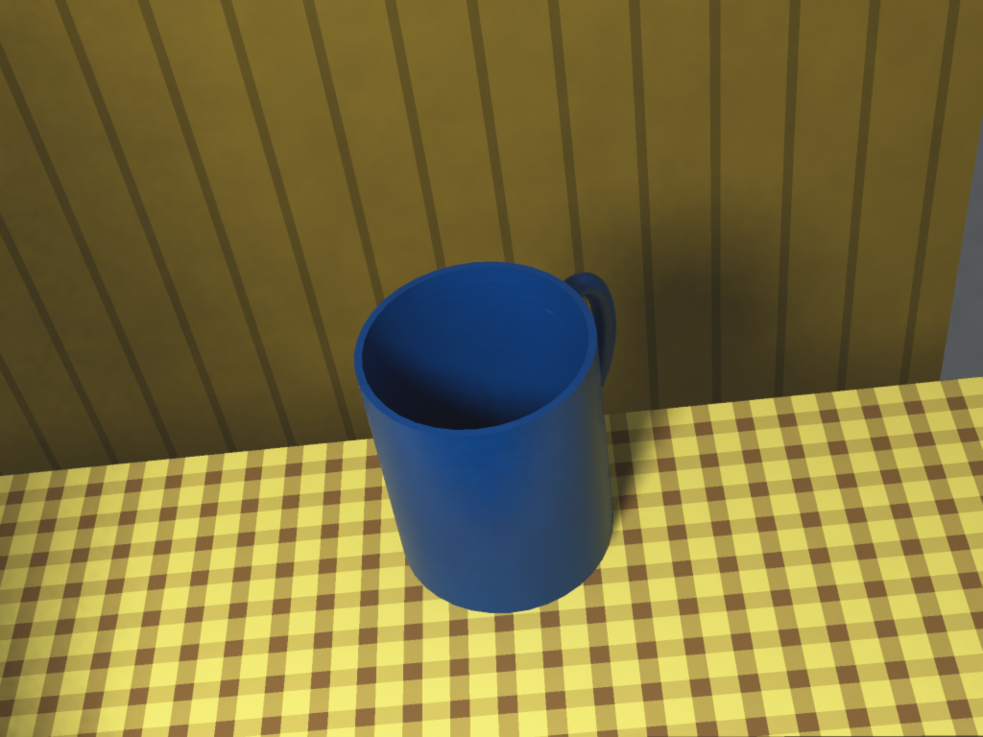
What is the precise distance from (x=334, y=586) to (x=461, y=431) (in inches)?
5.15

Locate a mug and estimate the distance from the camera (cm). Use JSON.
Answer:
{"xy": [510, 480], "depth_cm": 51.5}

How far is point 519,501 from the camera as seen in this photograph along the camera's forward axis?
52.4cm

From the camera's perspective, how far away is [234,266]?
99.9 centimetres

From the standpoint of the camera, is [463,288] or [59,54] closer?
[463,288]

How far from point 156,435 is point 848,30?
1.992 feet

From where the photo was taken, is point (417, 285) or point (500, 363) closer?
point (417, 285)

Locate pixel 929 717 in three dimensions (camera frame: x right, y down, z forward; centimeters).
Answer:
(16.2, 12.9, 52.1)

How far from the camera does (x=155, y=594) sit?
0.601m

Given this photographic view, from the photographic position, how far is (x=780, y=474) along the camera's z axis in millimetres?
607

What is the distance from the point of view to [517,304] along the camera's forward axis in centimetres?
56.7

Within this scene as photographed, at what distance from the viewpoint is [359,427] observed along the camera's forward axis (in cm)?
112.5

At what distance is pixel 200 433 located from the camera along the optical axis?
1.124 meters

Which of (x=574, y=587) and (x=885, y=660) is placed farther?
(x=574, y=587)

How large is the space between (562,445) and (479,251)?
0.494 metres

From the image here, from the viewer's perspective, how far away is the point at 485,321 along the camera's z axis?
22.76 inches

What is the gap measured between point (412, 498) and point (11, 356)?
61.7cm

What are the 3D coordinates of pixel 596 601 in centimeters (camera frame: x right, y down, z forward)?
(4.3, 9.4, 57.3)
